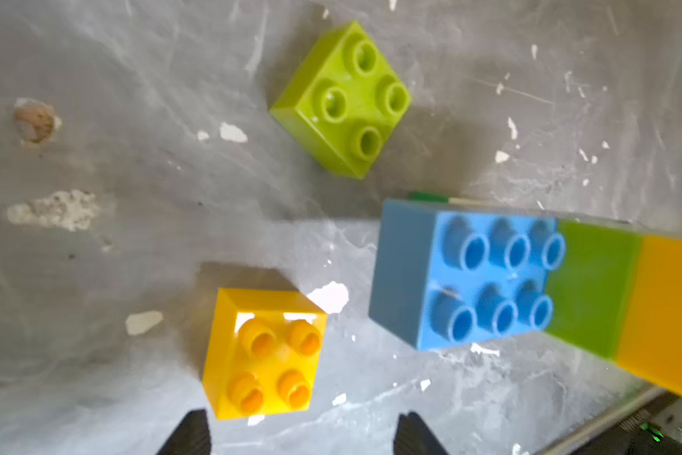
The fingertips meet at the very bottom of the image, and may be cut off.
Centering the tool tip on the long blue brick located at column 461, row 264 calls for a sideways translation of 38 mm to the right.
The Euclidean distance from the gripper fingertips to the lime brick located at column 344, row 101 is 85 mm.
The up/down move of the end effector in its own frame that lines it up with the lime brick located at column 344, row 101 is 68 mm up.
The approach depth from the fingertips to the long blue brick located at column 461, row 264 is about 11 mm.
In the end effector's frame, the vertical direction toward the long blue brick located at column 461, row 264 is up.
